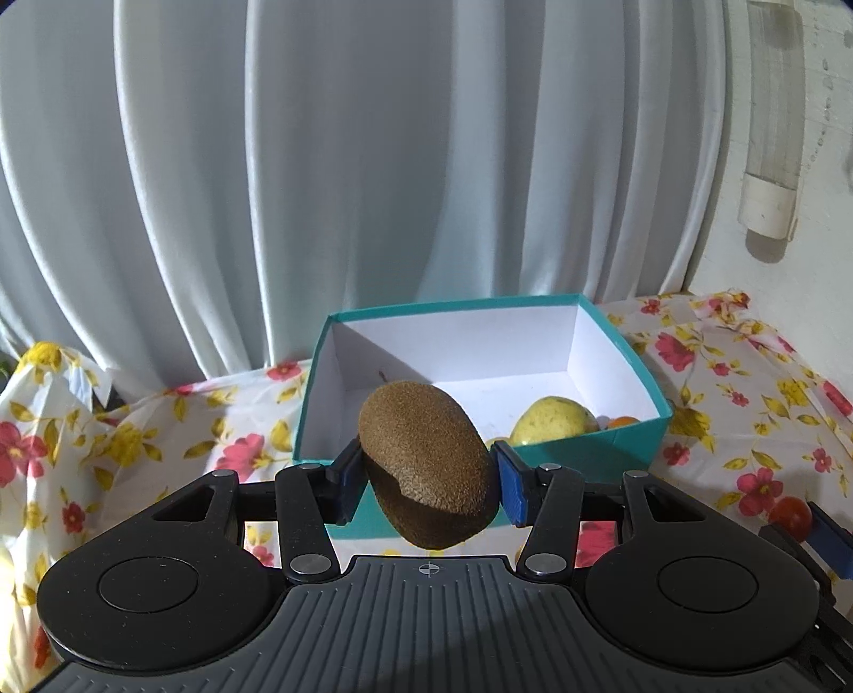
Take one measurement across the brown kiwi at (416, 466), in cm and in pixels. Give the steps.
Real size ≈ 3.9 cm
Opposite edges: (373, 491), (477, 433)
Size in pixels = √((477 − 373)² + (491 − 433)²) = 119 px
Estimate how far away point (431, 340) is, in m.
0.449
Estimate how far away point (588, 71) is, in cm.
36.9
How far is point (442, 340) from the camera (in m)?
0.450
